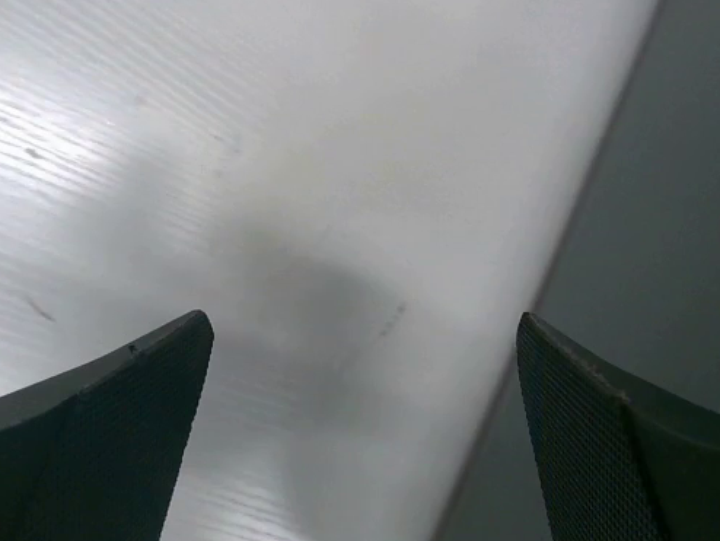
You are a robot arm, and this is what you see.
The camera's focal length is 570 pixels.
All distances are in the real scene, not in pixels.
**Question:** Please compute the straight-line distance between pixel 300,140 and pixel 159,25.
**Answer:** 7.0 cm

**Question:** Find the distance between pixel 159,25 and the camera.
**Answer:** 22.1 cm

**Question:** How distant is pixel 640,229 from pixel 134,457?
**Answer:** 22.3 cm

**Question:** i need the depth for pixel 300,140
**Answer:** 24.7 cm

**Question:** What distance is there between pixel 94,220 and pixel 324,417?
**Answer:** 12.9 cm

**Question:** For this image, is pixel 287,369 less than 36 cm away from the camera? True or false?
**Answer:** true

